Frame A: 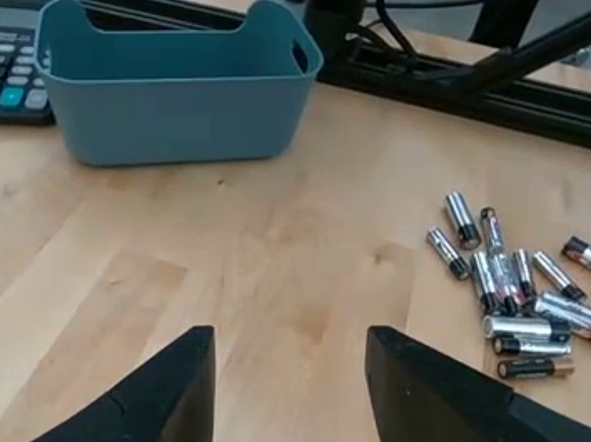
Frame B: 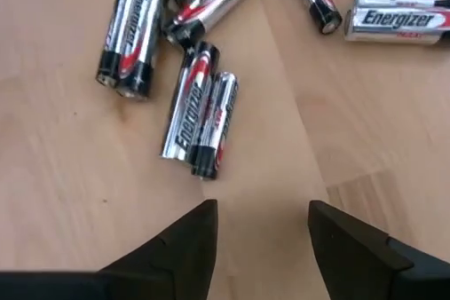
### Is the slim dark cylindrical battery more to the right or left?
left

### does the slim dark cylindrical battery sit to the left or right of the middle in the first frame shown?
right

